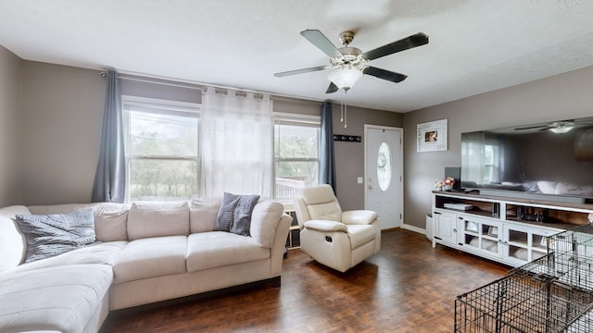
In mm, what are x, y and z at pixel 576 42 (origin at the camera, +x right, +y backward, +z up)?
(2510, -1992, 1116)

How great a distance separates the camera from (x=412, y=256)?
10.3 ft

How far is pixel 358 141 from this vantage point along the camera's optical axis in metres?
4.18

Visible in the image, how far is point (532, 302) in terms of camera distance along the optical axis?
6.32 feet

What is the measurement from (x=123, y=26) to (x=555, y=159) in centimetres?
454

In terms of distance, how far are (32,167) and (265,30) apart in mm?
2965

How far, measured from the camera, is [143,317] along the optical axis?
1889mm

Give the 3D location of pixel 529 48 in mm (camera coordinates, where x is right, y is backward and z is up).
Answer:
(2216, -2115, 1123)

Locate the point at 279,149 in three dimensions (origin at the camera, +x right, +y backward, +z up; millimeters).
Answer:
(-279, -3627, 279)

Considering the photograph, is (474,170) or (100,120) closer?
(100,120)

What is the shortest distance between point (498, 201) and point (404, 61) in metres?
2.13

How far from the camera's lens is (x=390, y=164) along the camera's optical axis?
14.8ft

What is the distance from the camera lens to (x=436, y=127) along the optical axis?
4004 mm

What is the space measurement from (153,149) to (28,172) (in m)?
1.21

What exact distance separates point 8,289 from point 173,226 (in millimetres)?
1211

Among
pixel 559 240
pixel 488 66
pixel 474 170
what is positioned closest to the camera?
pixel 559 240

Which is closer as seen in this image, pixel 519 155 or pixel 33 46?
pixel 33 46

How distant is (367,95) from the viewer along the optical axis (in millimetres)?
3539

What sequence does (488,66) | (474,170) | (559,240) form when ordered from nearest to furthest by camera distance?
(559,240) → (488,66) → (474,170)

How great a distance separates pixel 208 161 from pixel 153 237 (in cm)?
112

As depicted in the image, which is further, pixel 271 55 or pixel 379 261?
pixel 379 261

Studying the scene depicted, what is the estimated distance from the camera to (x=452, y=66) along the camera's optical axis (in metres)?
2.50

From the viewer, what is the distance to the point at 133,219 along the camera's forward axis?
2400mm
